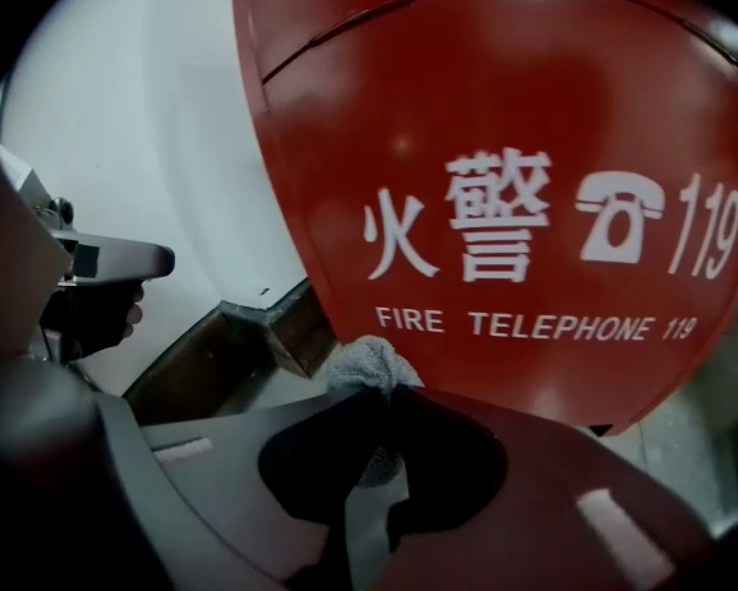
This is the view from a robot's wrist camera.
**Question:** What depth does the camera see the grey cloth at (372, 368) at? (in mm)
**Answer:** 103 millimeters.

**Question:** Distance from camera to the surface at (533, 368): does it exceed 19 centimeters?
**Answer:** No.

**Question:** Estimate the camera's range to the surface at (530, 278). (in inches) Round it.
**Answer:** 3 inches.

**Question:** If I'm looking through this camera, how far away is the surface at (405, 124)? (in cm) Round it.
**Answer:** 6 centimeters.

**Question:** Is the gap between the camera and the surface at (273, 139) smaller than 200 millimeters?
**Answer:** Yes.

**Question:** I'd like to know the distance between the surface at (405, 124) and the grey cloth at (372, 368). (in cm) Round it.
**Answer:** 12 centimeters.

